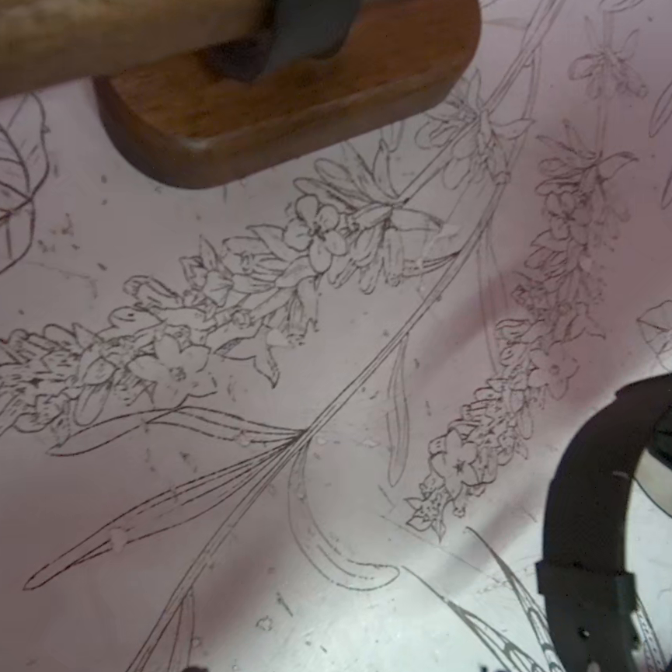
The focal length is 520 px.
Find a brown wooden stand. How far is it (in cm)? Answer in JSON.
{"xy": [200, 130], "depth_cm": 14.2}
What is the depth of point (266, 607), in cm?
15.3
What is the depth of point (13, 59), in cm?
7.8
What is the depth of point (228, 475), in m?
0.154
